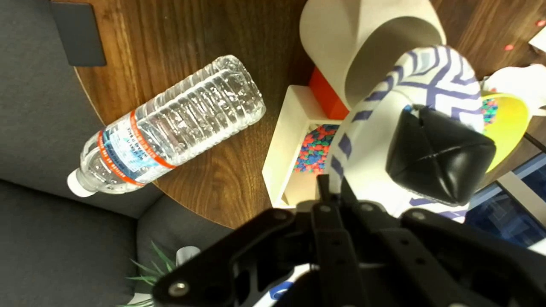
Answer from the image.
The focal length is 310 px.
i need the depth for the spot at pixel <274, 87>
No need to be exact.
Answer:
330 mm
Has the spot at pixel <141, 117> got more than 100 mm of space between it and the camera?
Answer:
yep
Length of the straight line joining the spot at pixel <95, 227> and the spot at pixel <274, 87>? No need to be exact.
Answer:
979 mm
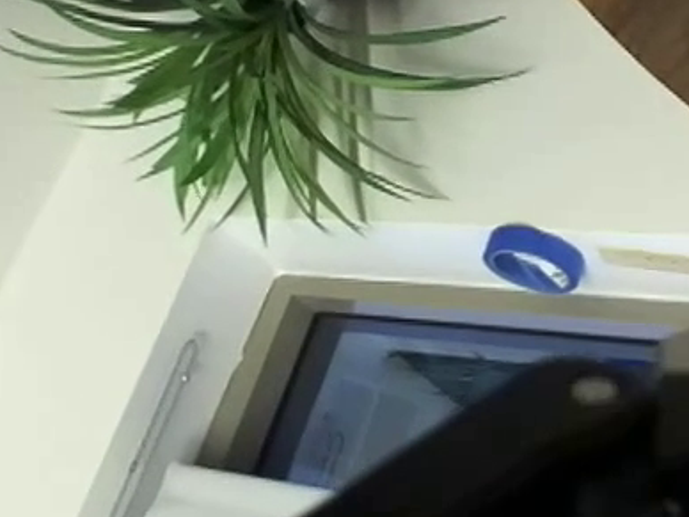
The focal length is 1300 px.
i need the depth for the spot at pixel <329, 13>
No need to be exact.
Answer:
1269 mm
Has the spot at pixel <41, 468> got more than 2000 mm of space between it and the camera?
Answer:
nope
Length of the straight line joining the spot at pixel <155, 199> and the spot at pixel <41, 468>? No need to be exact.
Answer:
264 mm
